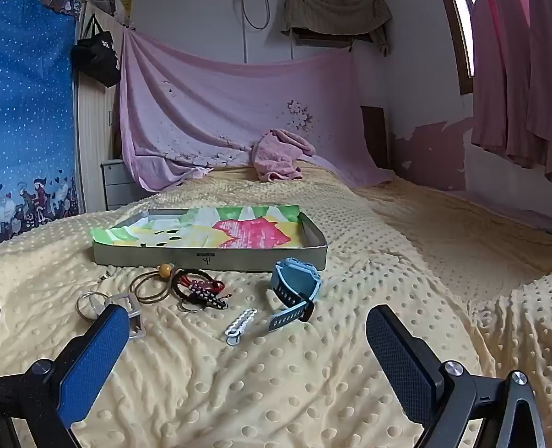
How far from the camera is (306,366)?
0.209 meters

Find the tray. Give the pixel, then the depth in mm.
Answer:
(207,259), 360 mm

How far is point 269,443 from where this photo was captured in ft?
0.446

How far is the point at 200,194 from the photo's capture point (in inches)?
38.50

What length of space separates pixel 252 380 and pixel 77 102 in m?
1.622

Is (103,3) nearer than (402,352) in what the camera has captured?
No

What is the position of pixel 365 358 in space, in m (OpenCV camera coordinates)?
(0.083, 0.119, 0.222)

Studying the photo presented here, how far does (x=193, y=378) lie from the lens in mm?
186

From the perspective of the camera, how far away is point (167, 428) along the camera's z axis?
0.141 metres

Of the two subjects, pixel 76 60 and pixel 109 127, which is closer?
pixel 76 60

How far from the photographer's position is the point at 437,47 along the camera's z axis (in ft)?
3.595

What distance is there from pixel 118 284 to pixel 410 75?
187.1cm

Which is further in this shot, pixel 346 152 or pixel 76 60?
pixel 346 152

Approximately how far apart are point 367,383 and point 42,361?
0.218 metres

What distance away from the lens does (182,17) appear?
165.0 cm

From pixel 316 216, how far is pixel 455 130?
102.2 centimetres

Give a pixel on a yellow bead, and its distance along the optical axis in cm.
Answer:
(165, 270), 32.4 cm

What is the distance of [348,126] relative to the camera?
184.1 cm

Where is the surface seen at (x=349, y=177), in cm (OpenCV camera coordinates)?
(43.4, -27.2, 161.1)
